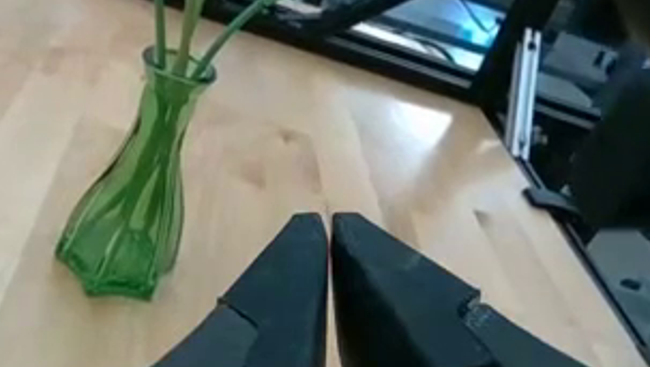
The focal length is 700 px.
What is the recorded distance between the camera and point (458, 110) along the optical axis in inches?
31.82

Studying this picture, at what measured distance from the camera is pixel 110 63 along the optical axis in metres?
0.573

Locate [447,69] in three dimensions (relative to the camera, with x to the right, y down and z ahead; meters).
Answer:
(0.148, -0.141, 0.866)

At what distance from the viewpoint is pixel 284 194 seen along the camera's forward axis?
0.513 meters

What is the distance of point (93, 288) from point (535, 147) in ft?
2.182

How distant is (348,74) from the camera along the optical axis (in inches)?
30.50

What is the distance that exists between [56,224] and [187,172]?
11.6cm

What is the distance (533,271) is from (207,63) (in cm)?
34.7

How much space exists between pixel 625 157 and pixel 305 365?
188 millimetres

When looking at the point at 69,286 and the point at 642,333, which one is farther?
the point at 642,333

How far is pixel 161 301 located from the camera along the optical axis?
1.224ft

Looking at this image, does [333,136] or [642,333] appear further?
[333,136]

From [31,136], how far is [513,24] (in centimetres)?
56.7

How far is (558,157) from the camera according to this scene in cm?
89.1

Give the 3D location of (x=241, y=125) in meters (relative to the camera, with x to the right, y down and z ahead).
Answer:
(-0.071, -0.049, 0.574)

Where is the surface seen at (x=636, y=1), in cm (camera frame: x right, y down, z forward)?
(13.3, -7.9, 30.5)

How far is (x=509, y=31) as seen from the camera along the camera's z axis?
0.811 m

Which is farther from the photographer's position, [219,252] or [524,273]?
[524,273]

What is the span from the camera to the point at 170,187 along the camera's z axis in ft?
1.143

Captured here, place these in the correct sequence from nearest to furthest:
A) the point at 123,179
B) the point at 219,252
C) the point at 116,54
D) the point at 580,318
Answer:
the point at 123,179, the point at 219,252, the point at 580,318, the point at 116,54

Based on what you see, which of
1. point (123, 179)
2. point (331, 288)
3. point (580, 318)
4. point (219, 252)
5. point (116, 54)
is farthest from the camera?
point (116, 54)

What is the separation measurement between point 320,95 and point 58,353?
424 millimetres

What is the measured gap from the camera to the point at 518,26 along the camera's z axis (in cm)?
80.5
